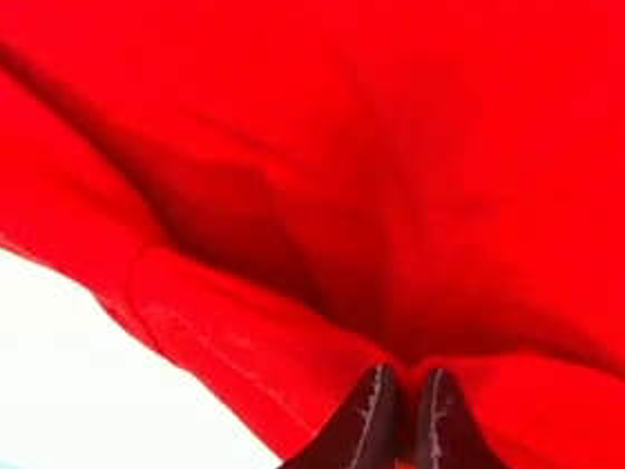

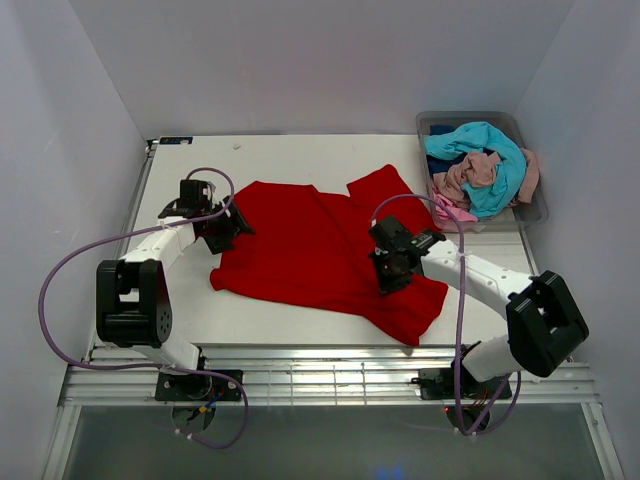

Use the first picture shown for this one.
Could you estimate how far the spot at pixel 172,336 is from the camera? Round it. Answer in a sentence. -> Along the camera's viewing axis, the spot at pixel 172,336 is 0.19 metres out.
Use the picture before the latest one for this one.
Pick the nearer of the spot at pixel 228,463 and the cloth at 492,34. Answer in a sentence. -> Between the cloth at 492,34 and the spot at pixel 228,463, the nearer to the camera turns out to be the cloth at 492,34.
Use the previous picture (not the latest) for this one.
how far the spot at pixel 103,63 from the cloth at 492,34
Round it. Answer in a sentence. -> The spot at pixel 103,63 and the cloth at 492,34 sit about 0.07 metres from each other.
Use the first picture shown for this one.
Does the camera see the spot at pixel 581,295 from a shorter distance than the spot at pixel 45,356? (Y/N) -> Y
